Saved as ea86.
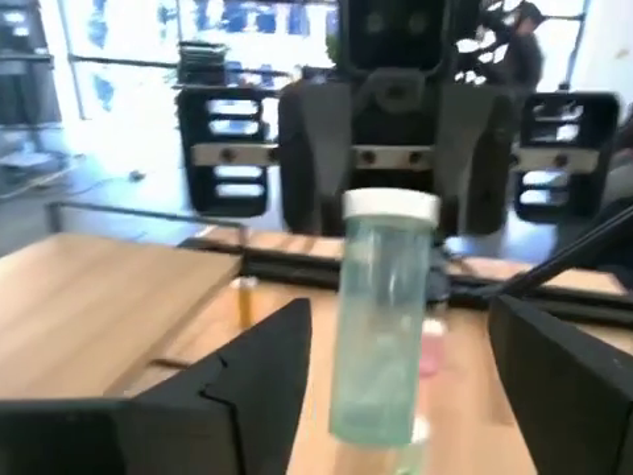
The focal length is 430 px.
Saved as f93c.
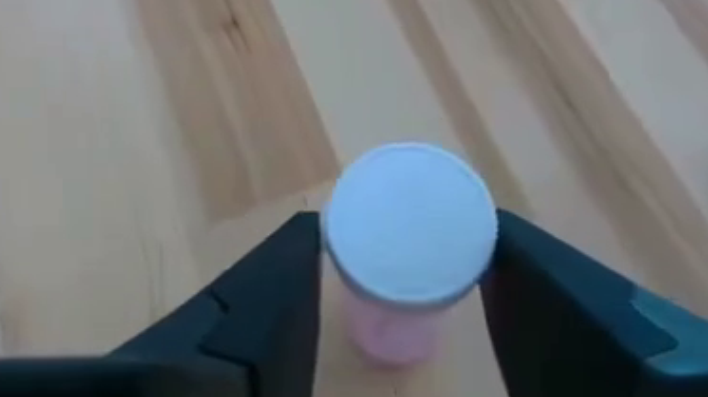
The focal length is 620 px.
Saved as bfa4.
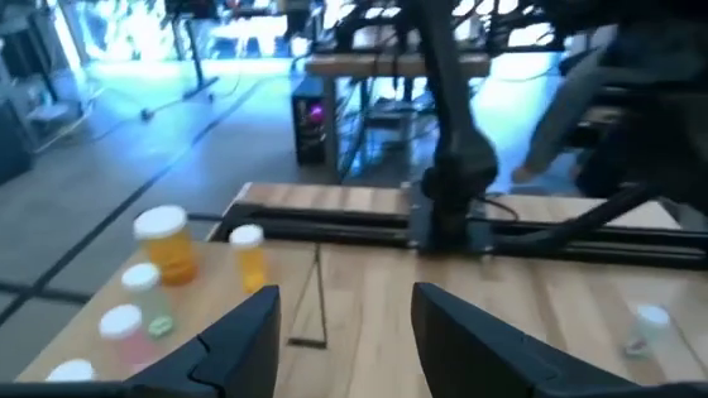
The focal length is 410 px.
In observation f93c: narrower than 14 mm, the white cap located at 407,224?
No.
